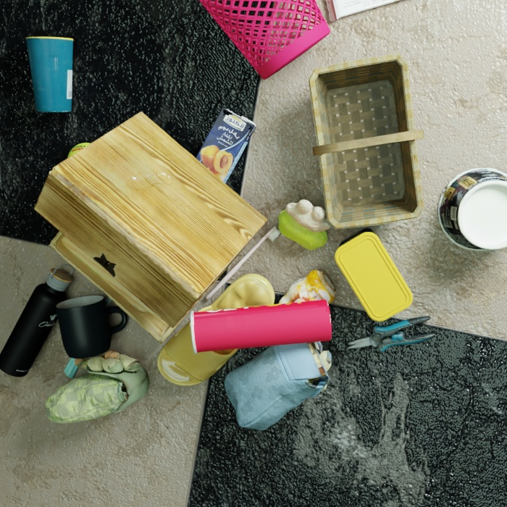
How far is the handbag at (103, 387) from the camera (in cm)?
119.8
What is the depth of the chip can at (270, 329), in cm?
107.4
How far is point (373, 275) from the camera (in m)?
1.045
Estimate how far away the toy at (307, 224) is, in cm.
109.4
